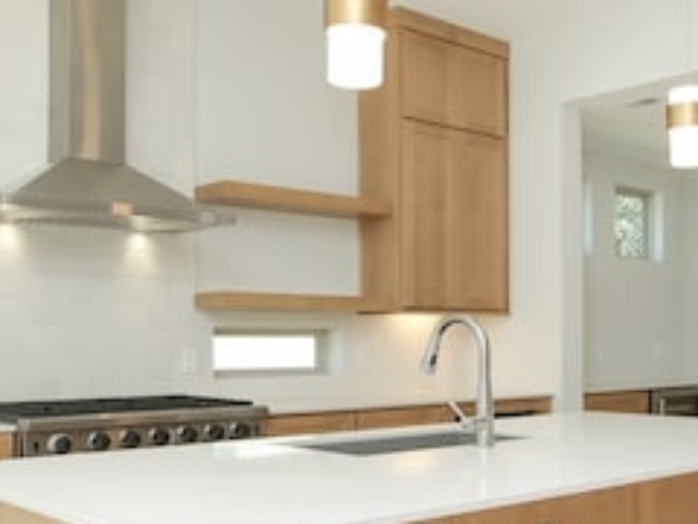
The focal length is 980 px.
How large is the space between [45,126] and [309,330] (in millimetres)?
1654

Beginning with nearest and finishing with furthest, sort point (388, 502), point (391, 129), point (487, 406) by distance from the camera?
point (388, 502) → point (487, 406) → point (391, 129)

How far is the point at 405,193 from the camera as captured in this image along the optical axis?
522 centimetres

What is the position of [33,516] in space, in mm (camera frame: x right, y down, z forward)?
(-601, 495, 1952)

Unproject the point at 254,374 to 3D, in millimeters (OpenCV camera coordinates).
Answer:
(-455, 563, 4948)

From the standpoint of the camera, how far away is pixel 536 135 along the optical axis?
18.3 ft

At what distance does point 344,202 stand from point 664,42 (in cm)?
180

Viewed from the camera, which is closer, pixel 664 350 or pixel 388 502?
pixel 388 502

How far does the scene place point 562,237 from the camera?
17.6 feet

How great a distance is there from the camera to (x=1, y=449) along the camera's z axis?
350 centimetres

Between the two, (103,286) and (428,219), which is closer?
(103,286)

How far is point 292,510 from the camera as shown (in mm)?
1676

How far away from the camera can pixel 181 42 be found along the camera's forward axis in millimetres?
4744

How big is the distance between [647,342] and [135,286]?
4633mm

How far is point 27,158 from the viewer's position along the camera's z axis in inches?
169

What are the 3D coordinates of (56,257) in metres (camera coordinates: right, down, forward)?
(-1.21, -0.01, 4.33)

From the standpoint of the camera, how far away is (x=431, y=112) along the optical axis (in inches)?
212

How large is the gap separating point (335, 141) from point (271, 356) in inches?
46.5

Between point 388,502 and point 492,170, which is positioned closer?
point 388,502

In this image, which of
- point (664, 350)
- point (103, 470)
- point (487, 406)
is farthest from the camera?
point (664, 350)

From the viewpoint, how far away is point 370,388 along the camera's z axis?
5320 millimetres

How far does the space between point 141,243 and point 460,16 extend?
211cm

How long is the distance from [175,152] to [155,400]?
1157 millimetres
